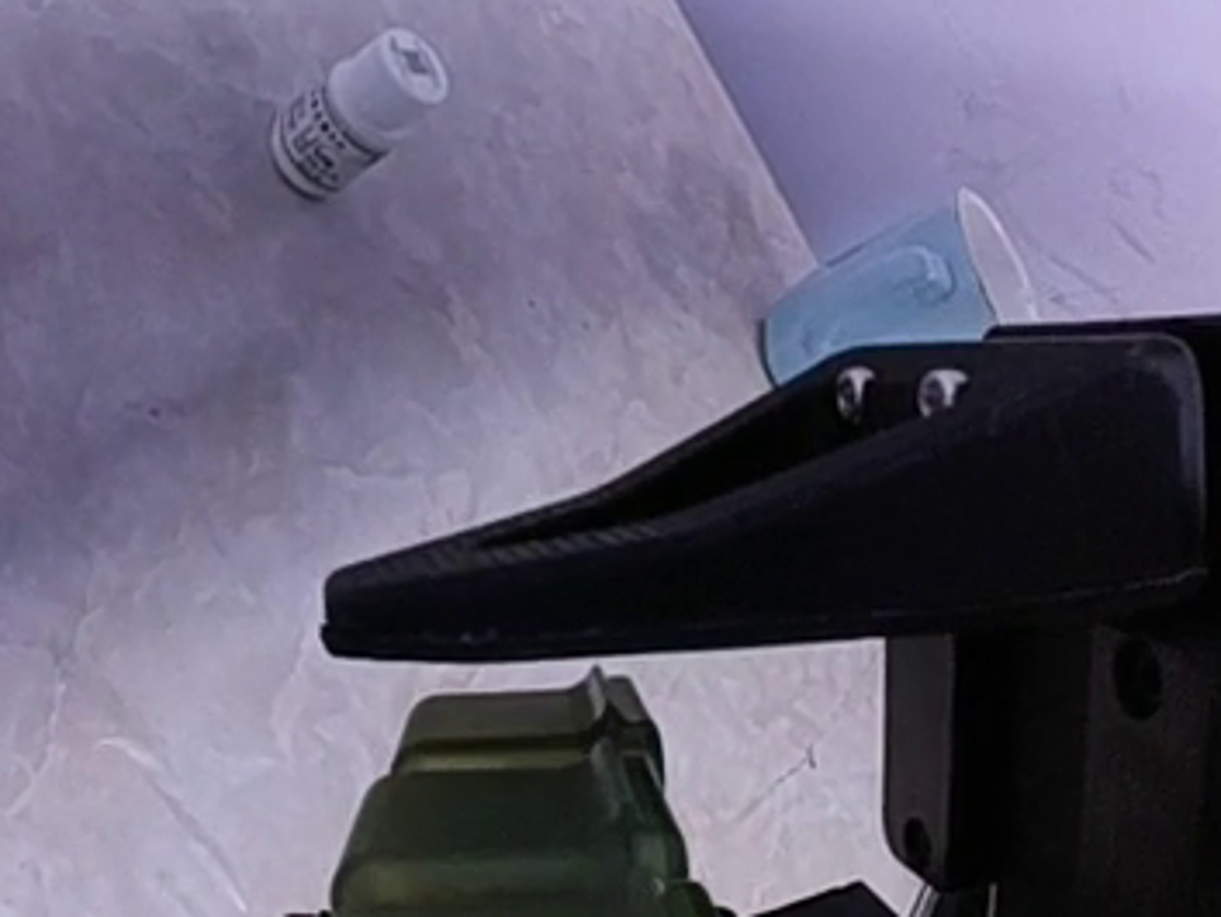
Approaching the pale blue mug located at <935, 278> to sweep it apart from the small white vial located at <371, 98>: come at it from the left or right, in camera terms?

left

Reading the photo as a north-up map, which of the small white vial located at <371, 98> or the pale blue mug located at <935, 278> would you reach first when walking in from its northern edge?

the small white vial

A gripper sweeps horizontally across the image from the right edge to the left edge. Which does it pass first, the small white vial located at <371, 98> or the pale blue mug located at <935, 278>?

the pale blue mug

